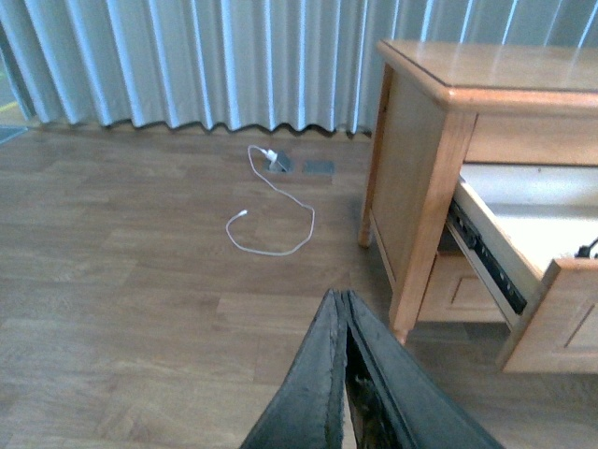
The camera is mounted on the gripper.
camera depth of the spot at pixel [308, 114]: 175.6 cm
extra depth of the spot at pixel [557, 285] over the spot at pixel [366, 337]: 23.1 cm
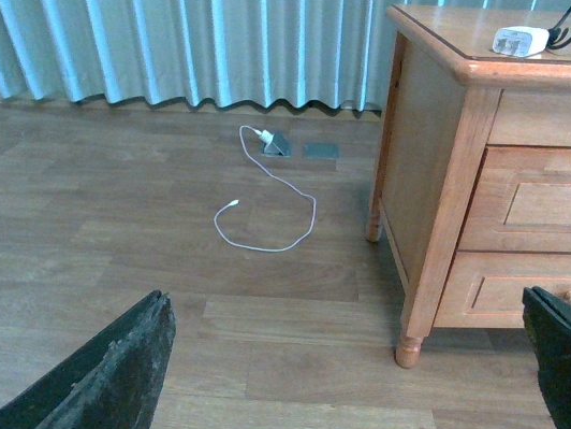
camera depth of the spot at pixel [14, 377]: 70.1 cm
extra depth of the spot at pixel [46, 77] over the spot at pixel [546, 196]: 124.0 cm
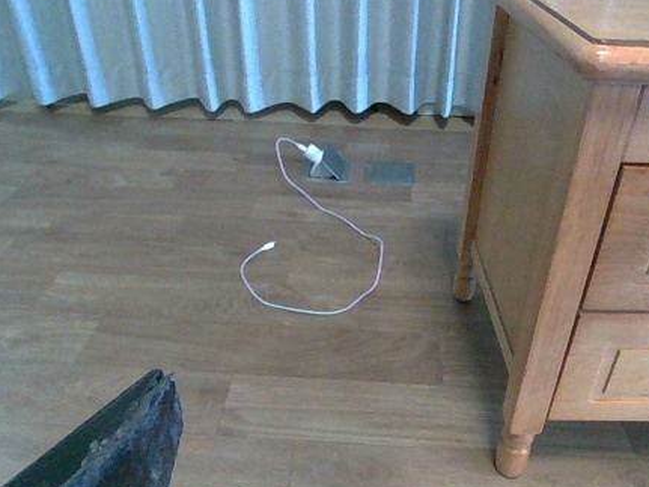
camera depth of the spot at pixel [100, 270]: 110.3 cm
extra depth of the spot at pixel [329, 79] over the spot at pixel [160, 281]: 67.7 cm
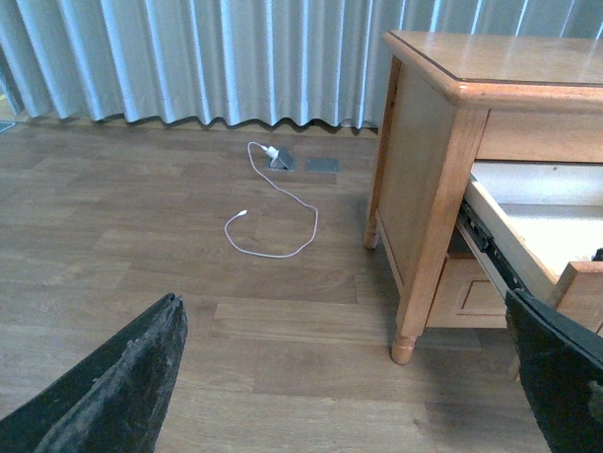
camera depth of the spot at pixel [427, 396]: 66.3 cm
